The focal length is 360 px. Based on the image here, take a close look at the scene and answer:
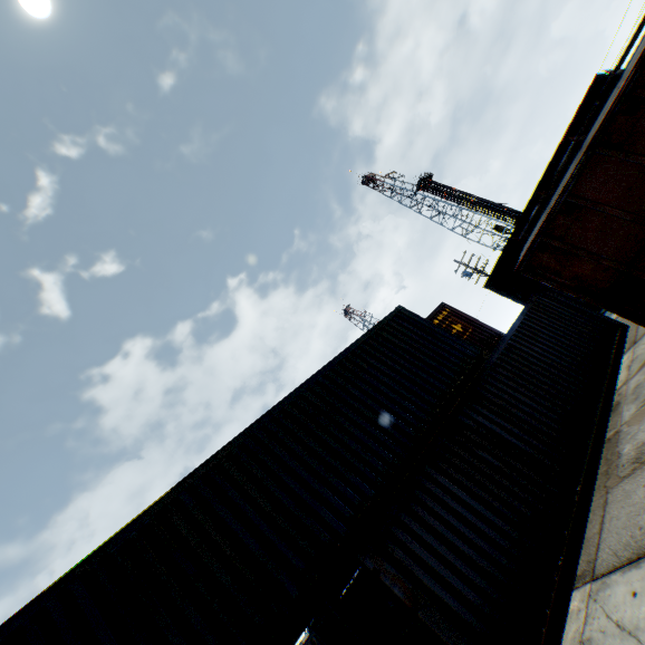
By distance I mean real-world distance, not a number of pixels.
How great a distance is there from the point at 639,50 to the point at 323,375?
805 centimetres

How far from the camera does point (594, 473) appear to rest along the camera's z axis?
25.7 ft

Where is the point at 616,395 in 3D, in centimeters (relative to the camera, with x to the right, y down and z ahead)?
(770, 192, 955)

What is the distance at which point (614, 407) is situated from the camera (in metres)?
9.17

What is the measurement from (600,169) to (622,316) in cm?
288

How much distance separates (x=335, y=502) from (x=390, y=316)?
6.02 m

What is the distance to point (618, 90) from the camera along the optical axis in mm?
6084

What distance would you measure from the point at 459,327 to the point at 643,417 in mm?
8342

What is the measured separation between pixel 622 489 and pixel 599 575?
1.70m

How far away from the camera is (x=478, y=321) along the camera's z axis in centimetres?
1597

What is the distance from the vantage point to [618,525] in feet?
19.4

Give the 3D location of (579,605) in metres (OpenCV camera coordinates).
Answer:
(3.96, 4.34, 5.53)

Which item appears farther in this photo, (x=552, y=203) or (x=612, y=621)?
(x=552, y=203)

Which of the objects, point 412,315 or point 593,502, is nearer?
point 593,502

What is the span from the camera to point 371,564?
227 inches

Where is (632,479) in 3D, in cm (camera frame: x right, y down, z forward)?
(545, 276, 640)

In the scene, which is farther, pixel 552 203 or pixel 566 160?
pixel 566 160

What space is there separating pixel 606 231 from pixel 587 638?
6.60 m

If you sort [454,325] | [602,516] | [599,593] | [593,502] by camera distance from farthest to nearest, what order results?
[454,325] > [593,502] > [602,516] > [599,593]

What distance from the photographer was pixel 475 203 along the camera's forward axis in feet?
173

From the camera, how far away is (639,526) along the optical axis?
542 cm

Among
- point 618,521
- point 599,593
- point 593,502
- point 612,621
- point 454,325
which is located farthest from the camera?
point 454,325

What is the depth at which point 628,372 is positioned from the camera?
979 cm
